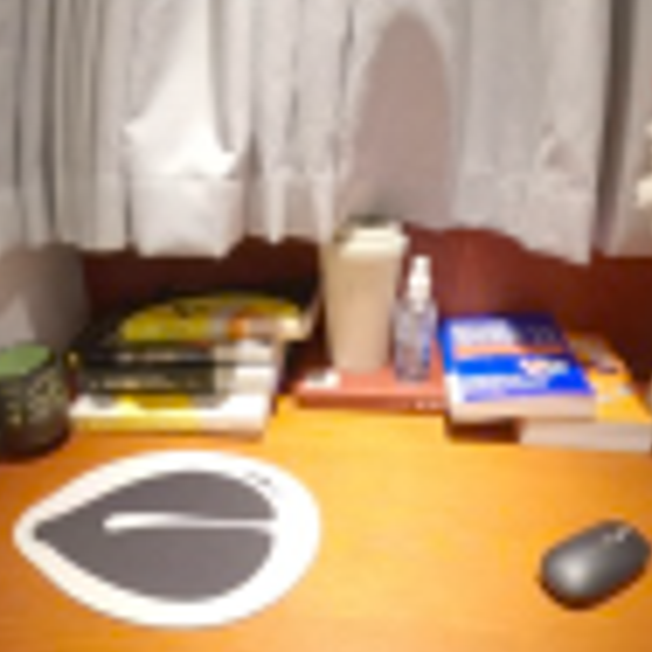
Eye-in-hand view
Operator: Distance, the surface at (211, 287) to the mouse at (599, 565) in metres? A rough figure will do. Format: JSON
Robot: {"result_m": 0.56}
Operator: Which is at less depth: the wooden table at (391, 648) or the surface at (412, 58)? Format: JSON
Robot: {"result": "wooden table at (391, 648)"}
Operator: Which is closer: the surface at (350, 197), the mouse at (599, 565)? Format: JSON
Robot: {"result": "mouse at (599, 565)"}
